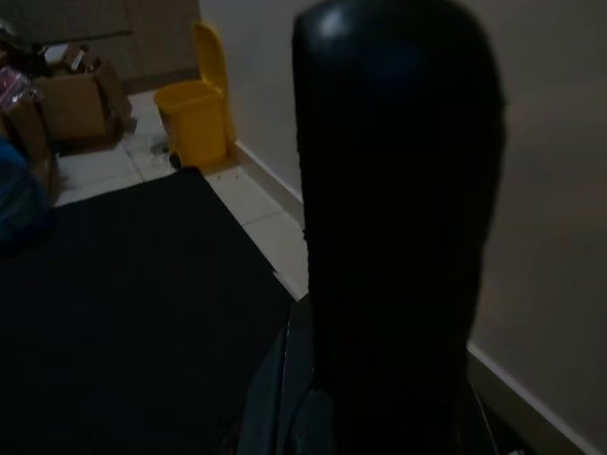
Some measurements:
Operator: what is the distance from camera to the spot at pixel (x=518, y=441) minus the distance to the dark handle seen at (x=396, y=230)
Answer in cm. Digits only.
Robot: 61.7
Operator: As seen in the photo, which lies farther from the camera: the spot at pixel (x=558, y=437) or the spot at pixel (x=316, y=13)?
Robot: spot at pixel (x=558, y=437)
Operator: What depth does the camera see the spot at pixel (x=242, y=160) at? Answer in cm. Digits only.
Robot: 138.0
Operator: hey which is further back, the spot at pixel (x=357, y=0) or the spot at pixel (x=301, y=361)
Robot: spot at pixel (x=301, y=361)
Operator: What depth does the camera see the spot at pixel (x=3, y=192) at? Answer in cm. Digits only.
Robot: 106.5
Operator: Let me check the distance from the dark handle seen at (x=396, y=230) to the spot at pixel (x=301, y=361). Answer in cm. Digits only.
Robot: 3.3
Operator: how far is it the spot at pixel (x=316, y=13) to the spot at pixel (x=242, y=160)
Answer in cm. Digits only.
Robot: 135.7
